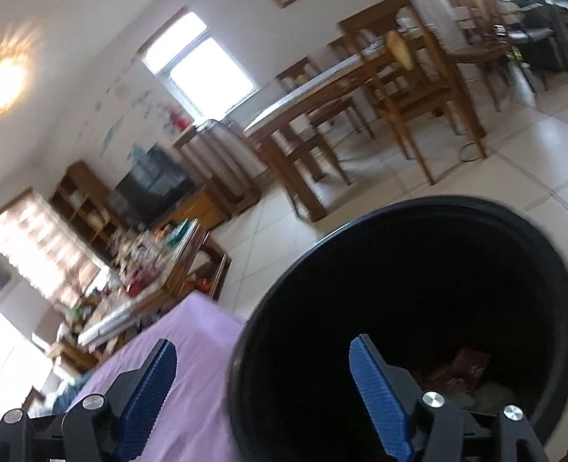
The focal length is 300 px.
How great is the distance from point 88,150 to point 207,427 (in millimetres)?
4694

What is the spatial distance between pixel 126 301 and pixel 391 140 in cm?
254.1

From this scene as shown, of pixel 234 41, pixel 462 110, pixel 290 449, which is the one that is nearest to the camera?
pixel 290 449

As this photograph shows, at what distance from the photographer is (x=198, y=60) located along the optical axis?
3108 millimetres

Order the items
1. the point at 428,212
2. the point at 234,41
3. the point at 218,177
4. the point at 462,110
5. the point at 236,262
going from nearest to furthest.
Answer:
the point at 428,212, the point at 462,110, the point at 236,262, the point at 234,41, the point at 218,177

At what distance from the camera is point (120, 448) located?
0.174 ft

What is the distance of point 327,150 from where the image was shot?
2196mm

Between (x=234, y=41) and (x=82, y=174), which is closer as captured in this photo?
(x=234, y=41)

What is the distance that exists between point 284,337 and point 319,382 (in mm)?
59

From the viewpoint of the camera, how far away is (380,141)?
2551 mm

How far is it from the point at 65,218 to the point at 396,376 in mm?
5181

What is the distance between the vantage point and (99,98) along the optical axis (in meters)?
3.286

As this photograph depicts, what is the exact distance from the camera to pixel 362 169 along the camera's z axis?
233.7 centimetres

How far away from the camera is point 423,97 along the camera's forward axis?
4.623 feet

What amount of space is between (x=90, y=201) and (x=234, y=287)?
127.54 inches

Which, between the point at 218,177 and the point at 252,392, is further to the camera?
the point at 218,177

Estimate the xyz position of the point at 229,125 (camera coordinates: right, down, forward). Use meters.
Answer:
(-0.404, -0.817, 2.184)

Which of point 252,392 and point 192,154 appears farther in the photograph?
point 192,154

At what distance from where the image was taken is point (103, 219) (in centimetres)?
400.3

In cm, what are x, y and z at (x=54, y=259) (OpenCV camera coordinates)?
(-338.3, 32.2, 346.8)

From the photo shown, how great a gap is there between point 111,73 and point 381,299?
14.053ft

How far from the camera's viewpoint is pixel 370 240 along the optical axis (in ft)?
0.945

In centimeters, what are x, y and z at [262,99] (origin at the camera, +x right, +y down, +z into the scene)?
(-22.5, -154.2, 326.1)
